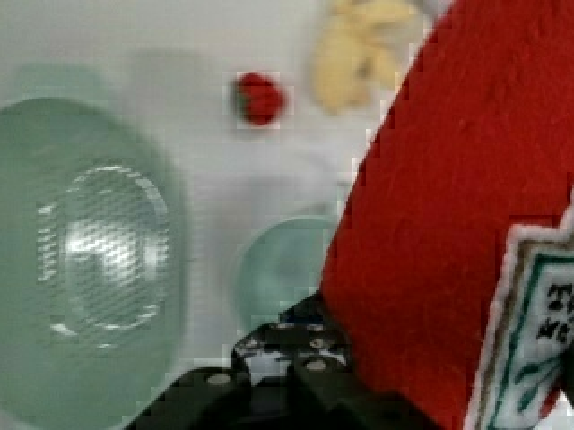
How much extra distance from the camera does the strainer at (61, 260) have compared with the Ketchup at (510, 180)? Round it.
36cm

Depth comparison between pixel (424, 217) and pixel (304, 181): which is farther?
pixel (304, 181)

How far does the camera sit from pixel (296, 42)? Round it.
47cm

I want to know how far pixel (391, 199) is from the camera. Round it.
13cm

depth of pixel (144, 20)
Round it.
47cm

